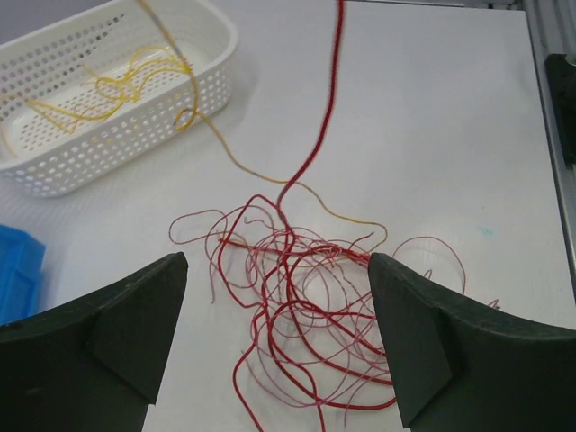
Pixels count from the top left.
**Question:** Tell me the distance between the camera and the basket at column 127, row 134. [cm] A rough figure will do. Reply in plain English.
**Answer:** The basket at column 127, row 134 sits about 41 cm away.

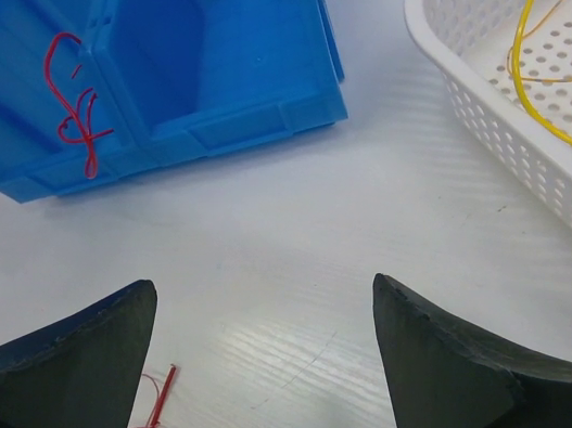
**Question:** Tell me the distance between the camera and the white perforated basket at column 493, row 112. [cm] A rough figure will do. Reply in plain English.
**Answer:** The white perforated basket at column 493, row 112 sits about 20 cm away.

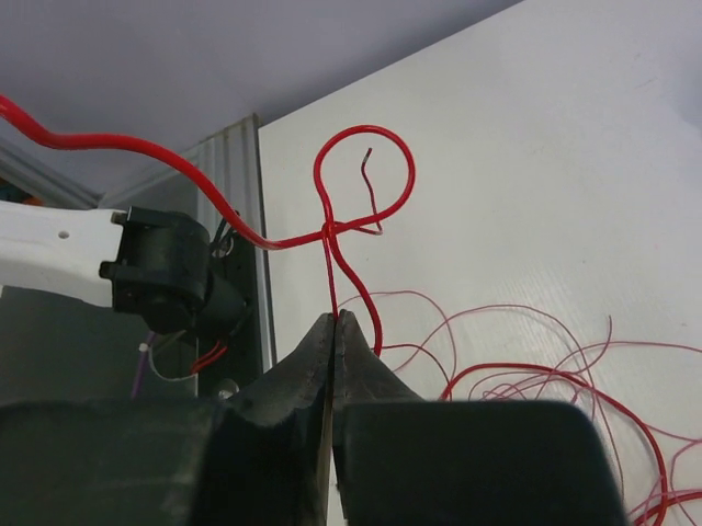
**Question:** Tell me the distance between the camera and the surface at column 355, row 385. [cm] A rough figure will do. Reply in plain English.
**Answer:** The surface at column 355, row 385 sits about 8 cm away.

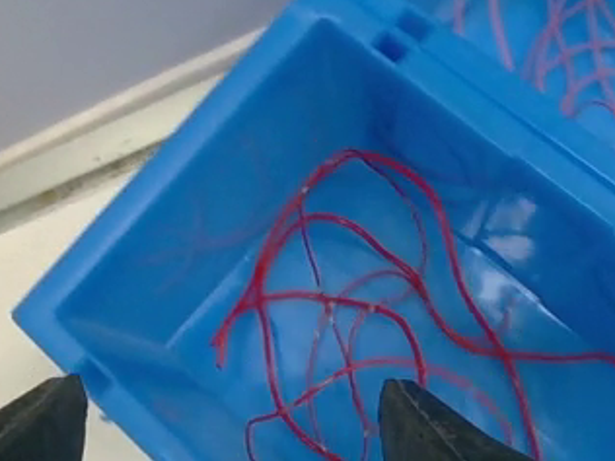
**Question:** Tell me the distance between the camera and the surface at column 170, row 242. [cm] A rough figure will do. Reply in plain English.
**Answer:** The surface at column 170, row 242 sits about 27 cm away.

